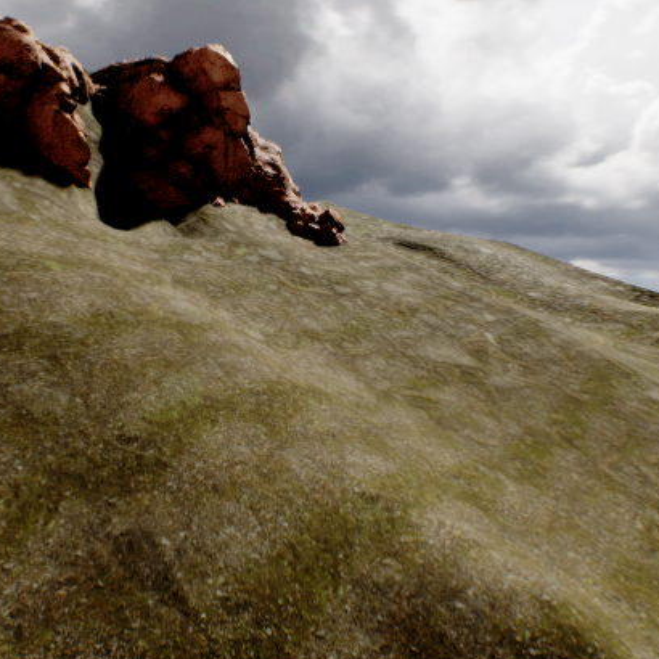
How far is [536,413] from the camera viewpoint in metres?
16.7

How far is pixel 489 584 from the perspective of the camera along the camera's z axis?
8459mm

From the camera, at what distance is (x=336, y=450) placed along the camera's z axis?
34.1 feet

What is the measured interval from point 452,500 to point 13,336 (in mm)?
9163

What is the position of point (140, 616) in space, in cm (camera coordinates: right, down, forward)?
(-248, 367, 691)

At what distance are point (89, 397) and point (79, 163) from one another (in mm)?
12881

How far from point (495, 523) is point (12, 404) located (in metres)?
9.21

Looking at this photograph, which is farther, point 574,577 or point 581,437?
point 581,437

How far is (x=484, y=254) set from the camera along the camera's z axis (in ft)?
164

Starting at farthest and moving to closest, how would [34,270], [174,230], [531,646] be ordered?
1. [174,230]
2. [34,270]
3. [531,646]

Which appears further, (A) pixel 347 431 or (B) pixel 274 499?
(A) pixel 347 431

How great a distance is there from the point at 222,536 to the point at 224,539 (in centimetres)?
5

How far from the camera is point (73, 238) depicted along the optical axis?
1482cm

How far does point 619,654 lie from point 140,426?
26.0 ft

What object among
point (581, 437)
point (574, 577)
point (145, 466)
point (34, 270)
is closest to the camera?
point (145, 466)

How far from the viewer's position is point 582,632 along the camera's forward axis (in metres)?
8.22

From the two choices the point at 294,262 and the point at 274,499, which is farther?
the point at 294,262

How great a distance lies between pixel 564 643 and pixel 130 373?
321 inches

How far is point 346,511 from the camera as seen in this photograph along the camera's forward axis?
9.11 metres

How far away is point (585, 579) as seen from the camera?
34.1ft

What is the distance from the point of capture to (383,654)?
24.7ft

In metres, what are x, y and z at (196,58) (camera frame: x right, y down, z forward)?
(-6.95, -14.22, 24.88)

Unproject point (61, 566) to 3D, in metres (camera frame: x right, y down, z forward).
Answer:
(-3.71, 3.23, 7.14)
